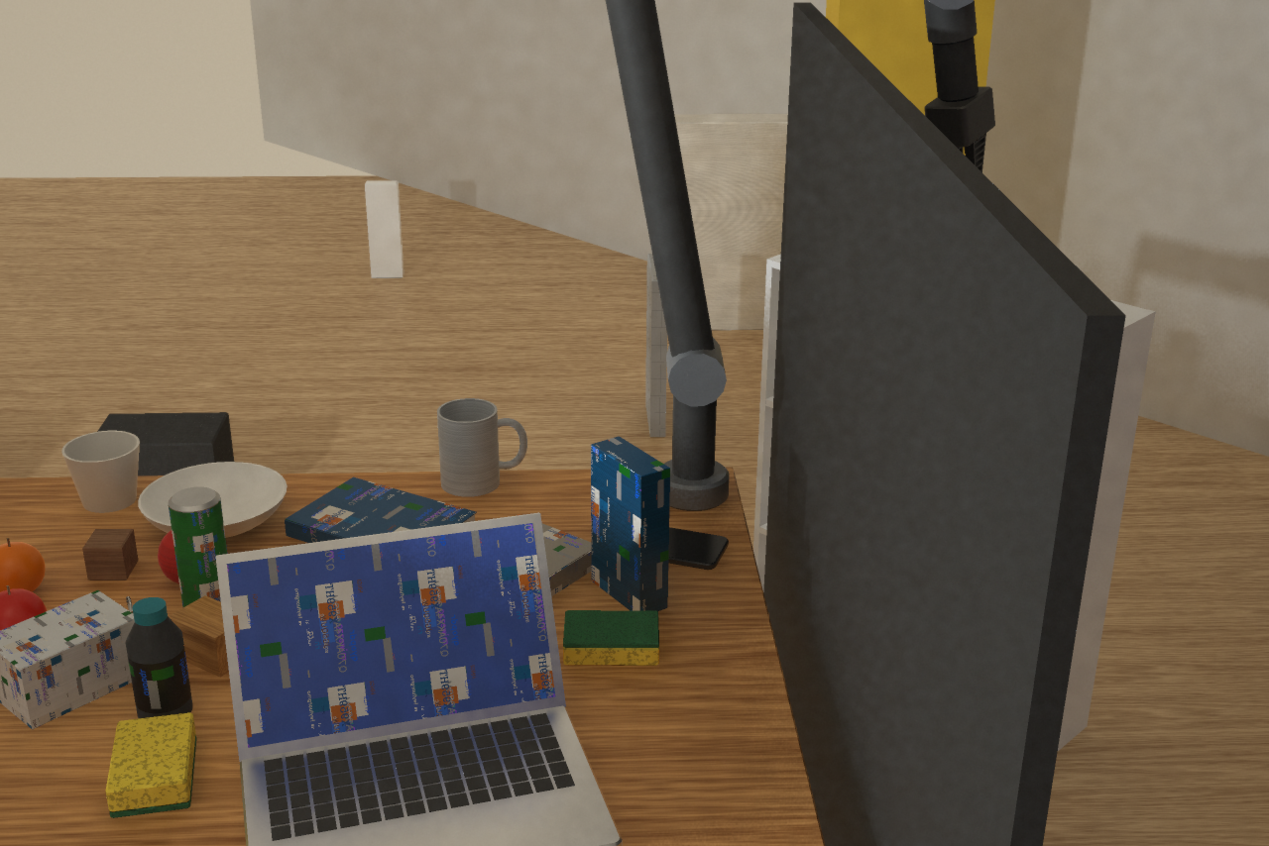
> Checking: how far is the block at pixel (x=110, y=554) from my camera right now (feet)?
roughly 5.3 ft
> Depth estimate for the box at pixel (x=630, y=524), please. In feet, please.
roughly 5.1 ft
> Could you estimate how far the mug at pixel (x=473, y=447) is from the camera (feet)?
roughly 5.9 ft
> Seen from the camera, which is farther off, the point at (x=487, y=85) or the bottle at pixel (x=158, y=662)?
the point at (x=487, y=85)
